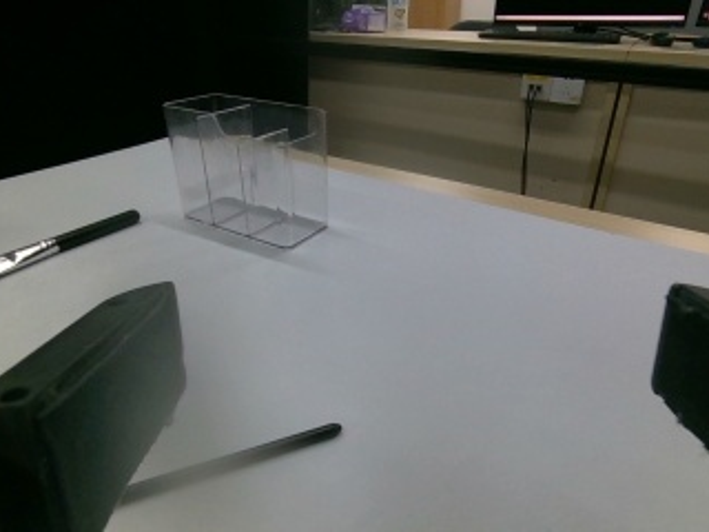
Say the depth of the spot at (665,156).
1) 1.29 meters 2) 0.43 meters 3) 0.74 meters
1
Say the depth of the spot at (504,76).
1) 2.05 meters 2) 0.97 meters 3) 1.41 meters 4) 2.98 meters
3
Say the depth of the spot at (617,267).
1) 0.60 meters 2) 0.36 meters
2
Say the depth of the spot at (461,74).
1) 0.39 meters 2) 0.76 meters 3) 2.86 meters 4) 1.47 meters
4
